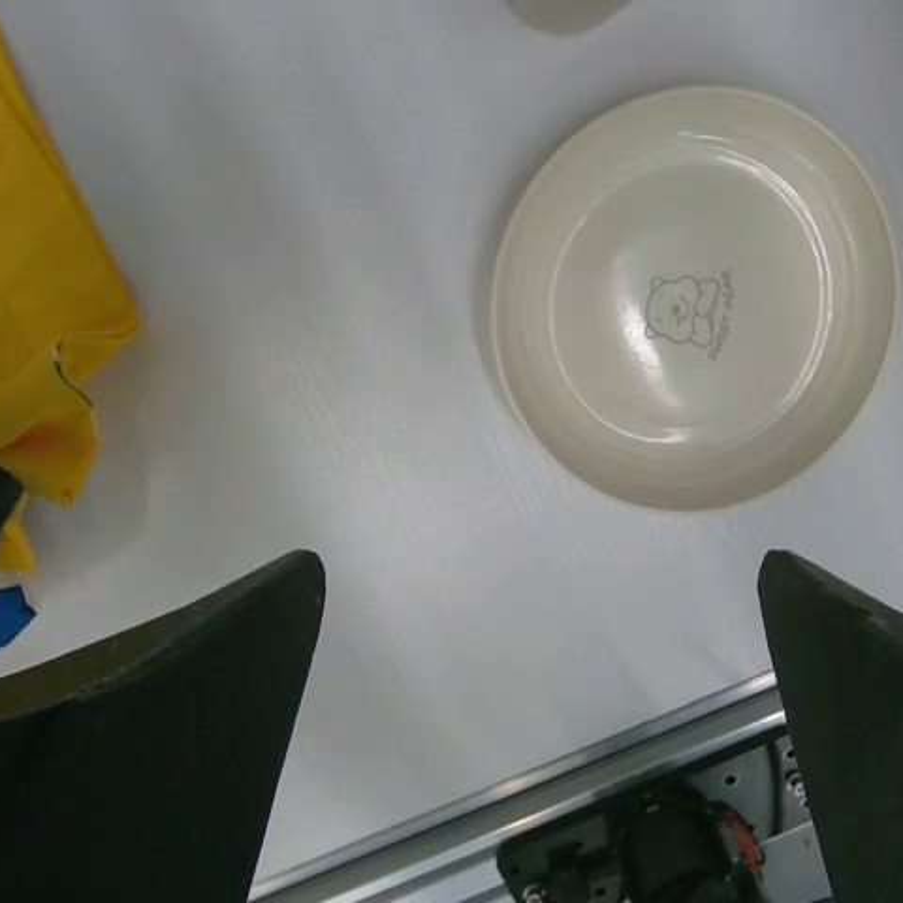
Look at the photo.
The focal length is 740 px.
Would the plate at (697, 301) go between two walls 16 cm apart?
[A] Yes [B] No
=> [B] No
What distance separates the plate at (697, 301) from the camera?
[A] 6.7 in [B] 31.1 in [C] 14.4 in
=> [C] 14.4 in
